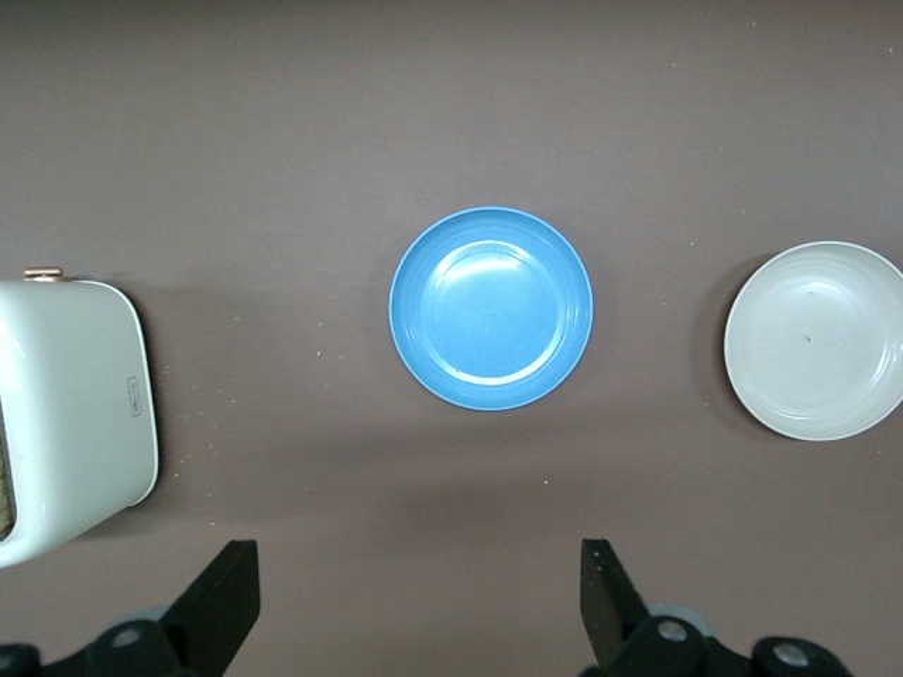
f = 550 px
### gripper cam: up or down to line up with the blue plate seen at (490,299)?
up

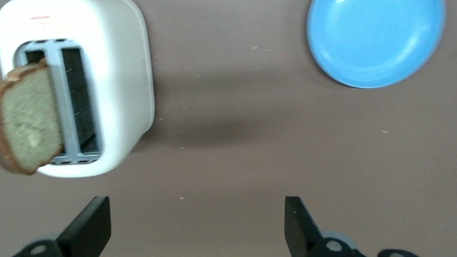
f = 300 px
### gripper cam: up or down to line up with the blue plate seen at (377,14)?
up

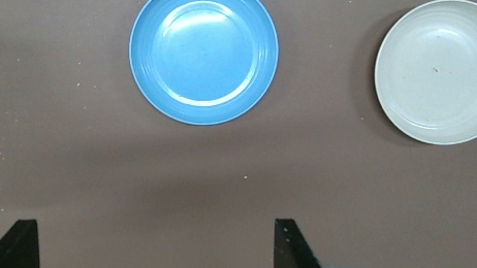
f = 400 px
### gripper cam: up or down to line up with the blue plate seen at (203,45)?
up

